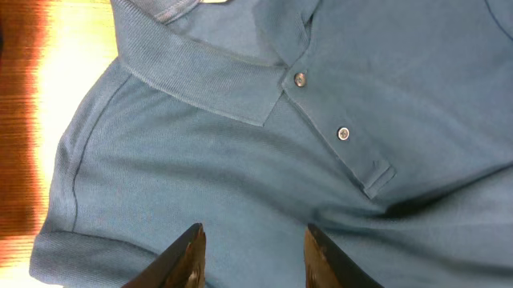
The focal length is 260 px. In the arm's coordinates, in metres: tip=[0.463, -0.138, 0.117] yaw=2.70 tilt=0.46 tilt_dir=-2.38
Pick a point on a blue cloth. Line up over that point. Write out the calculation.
Blue cloth: at (202, 143)
Going straight down, the gripper lands at: (229, 179)
Gap right in the image: about -0.023 m
Gap up in the image: about 0.030 m
Image right, in the arm's axes = (cos(yaw), sin(yaw)) = (cos(2.70), sin(2.70)) = (-0.904, 0.427)
Image up, in the arm's axes = (-sin(yaw), cos(yaw)) = (-0.427, -0.904)
Move = gap right * image right + gap up * image up = -0.023 * (-0.904, 0.427) + 0.030 * (-0.427, -0.904) = (0.008, -0.037) m
New position = tip + move = (0.463, -0.138) + (0.008, -0.037) = (0.471, -0.175) m
Length of the move = sqrt(0.008^2 + (-0.037)^2) = 0.038 m
Already lined up (within 0.02 m)? 0.038 >= 0.02, so no
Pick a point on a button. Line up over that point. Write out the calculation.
Button: at (300, 77)
Going straight down, the gripper lands at: (229, 179)
Gap right in the image: about 0.059 m
Gap up in the image: about 0.088 m
Image right, in the arm's axes = (cos(yaw), sin(yaw)) = (cos(2.70), sin(2.70)) = (-0.904, 0.427)
Image up, in the arm's axes = (-sin(yaw), cos(yaw)) = (-0.427, -0.904)
Move = gap right * image right + gap up * image up = 0.059 * (-0.904, 0.427) + 0.088 * (-0.427, -0.904) = (-0.091, -0.054) m
New position = tip + move = (0.463, -0.138) + (-0.091, -0.054) = (0.372, -0.192) m
Length of the move = sqrt((-0.091)^2 + (-0.054)^2) = 0.106 m
Already lined up (within 0.02 m)? 0.106 >= 0.02, so no
